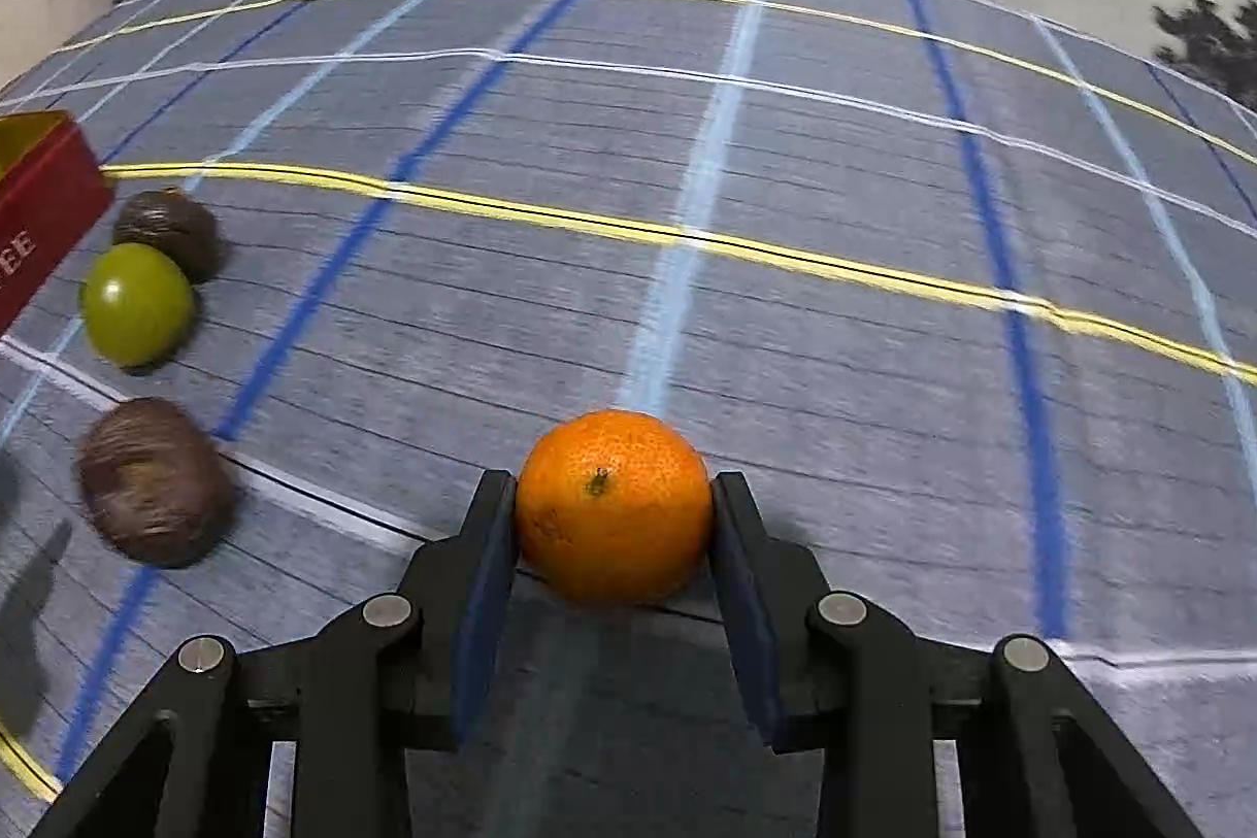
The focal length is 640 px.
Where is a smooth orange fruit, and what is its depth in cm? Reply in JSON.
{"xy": [612, 508], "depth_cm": 10.2}
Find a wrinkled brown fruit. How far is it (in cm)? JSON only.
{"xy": [159, 494], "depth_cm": 11.3}
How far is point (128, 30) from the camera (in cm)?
43.6
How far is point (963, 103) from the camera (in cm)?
25.0
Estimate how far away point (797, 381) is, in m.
0.15
